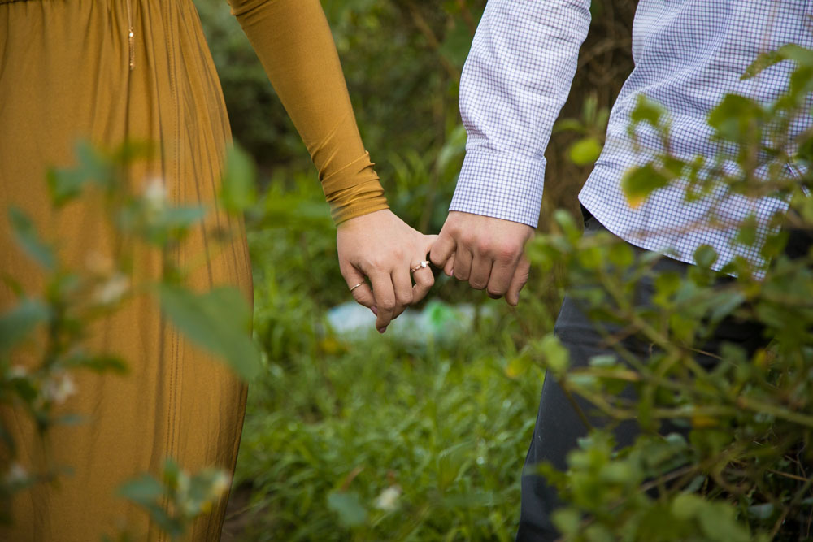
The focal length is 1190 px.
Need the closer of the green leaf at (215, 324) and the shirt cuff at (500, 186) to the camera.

The green leaf.

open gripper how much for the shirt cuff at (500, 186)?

8.8 cm.

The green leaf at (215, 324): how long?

7.3 cm.

